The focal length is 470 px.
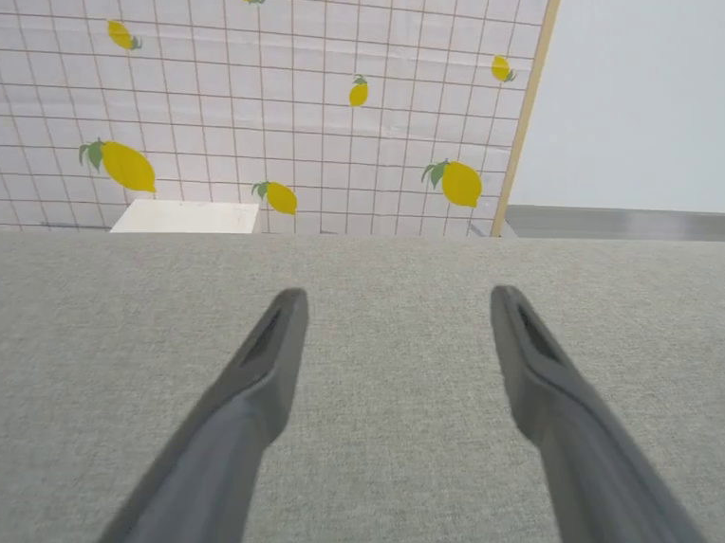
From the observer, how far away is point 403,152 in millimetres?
837

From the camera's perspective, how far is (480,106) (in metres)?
0.799

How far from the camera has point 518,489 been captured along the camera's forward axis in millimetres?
194

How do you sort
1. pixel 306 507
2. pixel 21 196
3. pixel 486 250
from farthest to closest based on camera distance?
1. pixel 21 196
2. pixel 486 250
3. pixel 306 507

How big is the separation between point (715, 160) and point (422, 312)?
1.177m

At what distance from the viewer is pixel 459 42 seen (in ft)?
2.426

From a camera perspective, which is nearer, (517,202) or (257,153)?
(257,153)

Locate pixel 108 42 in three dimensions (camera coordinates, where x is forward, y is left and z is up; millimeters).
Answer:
(706, 384, 349)

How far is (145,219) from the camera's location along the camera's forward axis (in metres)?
0.814

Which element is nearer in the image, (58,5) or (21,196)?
(58,5)

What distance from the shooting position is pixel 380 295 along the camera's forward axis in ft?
0.992

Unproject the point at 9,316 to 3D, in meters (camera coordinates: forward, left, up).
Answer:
(0.267, 0.202, -0.026)

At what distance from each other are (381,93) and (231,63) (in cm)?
24.3

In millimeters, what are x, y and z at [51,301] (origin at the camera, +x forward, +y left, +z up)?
(281, 186, -18)

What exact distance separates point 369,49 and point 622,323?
61.0cm

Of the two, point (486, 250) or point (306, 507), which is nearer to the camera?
point (306, 507)

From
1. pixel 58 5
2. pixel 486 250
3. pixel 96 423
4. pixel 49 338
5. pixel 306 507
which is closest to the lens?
pixel 306 507

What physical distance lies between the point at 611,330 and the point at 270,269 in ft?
0.743

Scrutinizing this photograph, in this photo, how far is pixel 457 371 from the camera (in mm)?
248

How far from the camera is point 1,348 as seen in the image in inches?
9.65

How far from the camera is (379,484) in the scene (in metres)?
0.193

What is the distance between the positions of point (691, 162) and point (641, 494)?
4.250ft

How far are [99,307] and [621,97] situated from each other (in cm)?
107.8
